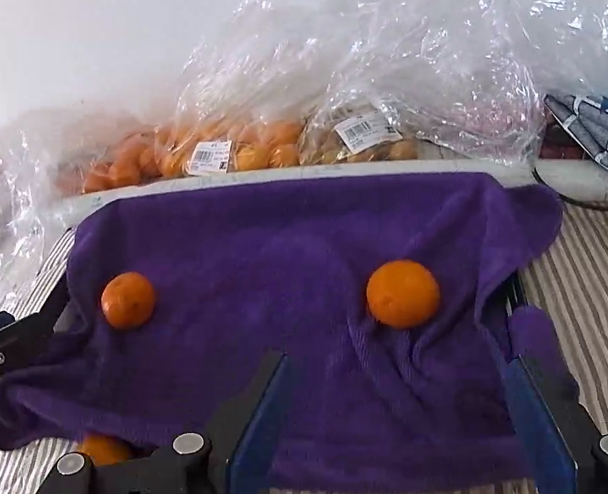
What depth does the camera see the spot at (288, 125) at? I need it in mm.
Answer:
410
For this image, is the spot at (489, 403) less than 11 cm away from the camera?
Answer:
no
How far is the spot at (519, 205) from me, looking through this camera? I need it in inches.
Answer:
10.5
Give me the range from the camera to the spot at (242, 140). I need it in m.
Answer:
0.403
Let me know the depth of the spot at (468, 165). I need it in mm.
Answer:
307
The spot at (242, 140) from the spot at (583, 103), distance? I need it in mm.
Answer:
308
